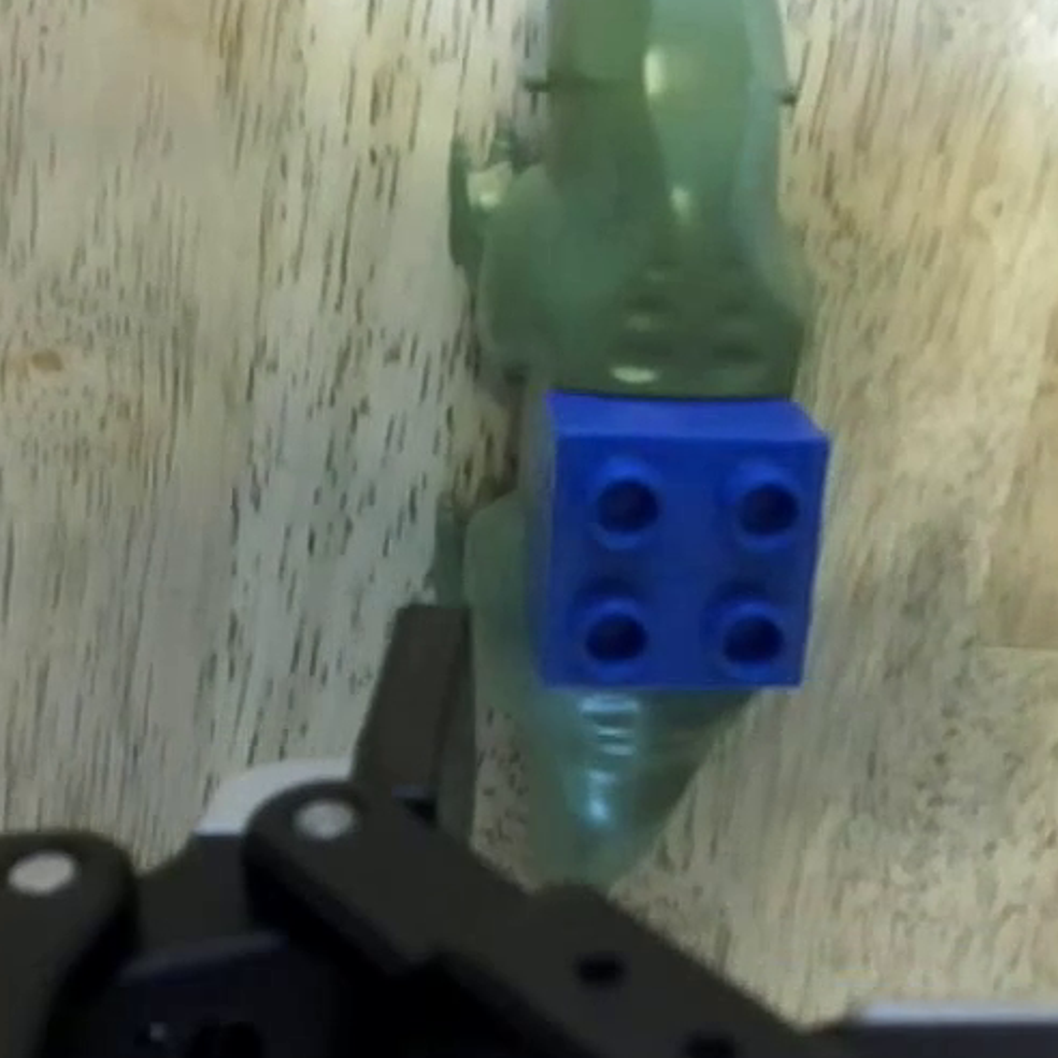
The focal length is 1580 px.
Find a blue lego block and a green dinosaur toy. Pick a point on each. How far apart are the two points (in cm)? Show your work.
Blue lego block: pixel (684, 540), depth ≈ 19.7 cm
Green dinosaur toy: pixel (669, 112), depth ≈ 19.4 cm
Offset in the image plane ≈ 5.3 cm
Depth offset = 19.7 − 19.4 = 0.3 cm
Total distance = √(offset in the image plane² + depth offset²) = √(5.3² + 0.3²) = 5.3 cm
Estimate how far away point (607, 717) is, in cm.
21.2
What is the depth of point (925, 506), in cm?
27.3
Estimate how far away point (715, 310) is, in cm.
20.0
